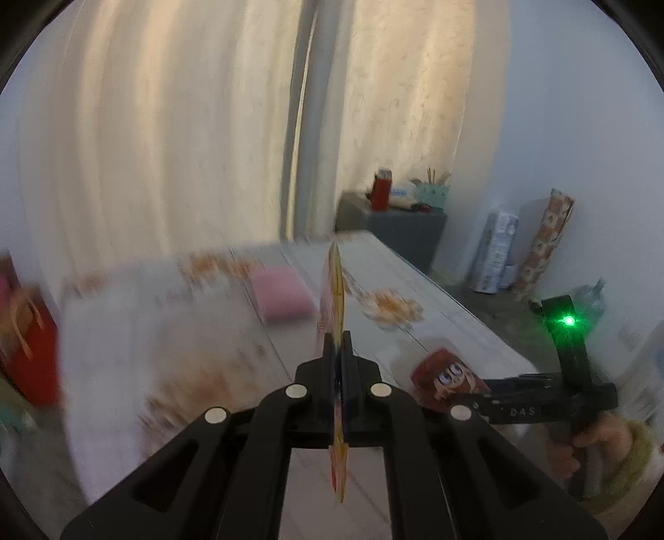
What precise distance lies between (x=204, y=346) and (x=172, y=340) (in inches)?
1.89

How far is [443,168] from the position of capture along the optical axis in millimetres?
1268

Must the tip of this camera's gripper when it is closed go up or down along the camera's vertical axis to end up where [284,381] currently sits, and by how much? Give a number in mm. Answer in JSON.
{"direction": "down", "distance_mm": 82}

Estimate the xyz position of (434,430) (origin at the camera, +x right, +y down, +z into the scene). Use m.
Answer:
(0.031, 0.046, 0.063)

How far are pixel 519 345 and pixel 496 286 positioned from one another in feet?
1.418

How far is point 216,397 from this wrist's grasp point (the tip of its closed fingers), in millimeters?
186

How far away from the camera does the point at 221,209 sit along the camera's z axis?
2.993 ft

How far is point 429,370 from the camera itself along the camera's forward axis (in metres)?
0.237

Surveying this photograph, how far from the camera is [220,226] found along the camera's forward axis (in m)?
0.948

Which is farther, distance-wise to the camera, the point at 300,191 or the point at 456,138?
the point at 456,138

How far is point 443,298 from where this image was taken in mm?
449

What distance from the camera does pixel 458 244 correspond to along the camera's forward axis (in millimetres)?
1314

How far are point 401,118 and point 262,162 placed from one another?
2.423 ft

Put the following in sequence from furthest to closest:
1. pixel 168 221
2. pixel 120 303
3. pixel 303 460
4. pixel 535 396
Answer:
pixel 168 221
pixel 120 303
pixel 303 460
pixel 535 396

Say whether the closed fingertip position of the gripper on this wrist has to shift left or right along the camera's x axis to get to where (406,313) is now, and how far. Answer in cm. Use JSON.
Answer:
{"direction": "right", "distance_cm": 12.2}

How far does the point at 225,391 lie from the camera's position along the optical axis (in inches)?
9.53

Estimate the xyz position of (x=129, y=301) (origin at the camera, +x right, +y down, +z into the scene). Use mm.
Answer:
(-335, 37, 322)

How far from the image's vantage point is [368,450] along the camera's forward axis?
0.685ft

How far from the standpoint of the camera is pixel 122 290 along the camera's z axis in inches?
13.37

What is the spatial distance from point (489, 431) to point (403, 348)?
0.964 feet

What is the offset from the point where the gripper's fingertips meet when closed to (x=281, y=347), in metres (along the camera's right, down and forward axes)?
(-0.064, 0.052, 0.181)

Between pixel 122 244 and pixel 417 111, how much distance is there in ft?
5.059

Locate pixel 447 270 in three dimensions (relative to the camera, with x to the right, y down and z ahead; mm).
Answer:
(690, -49, 1413)

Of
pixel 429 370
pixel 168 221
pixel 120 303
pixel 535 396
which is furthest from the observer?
pixel 168 221

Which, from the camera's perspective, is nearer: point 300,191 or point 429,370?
point 429,370

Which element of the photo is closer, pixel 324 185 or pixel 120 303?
pixel 120 303

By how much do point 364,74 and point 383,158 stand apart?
464 millimetres
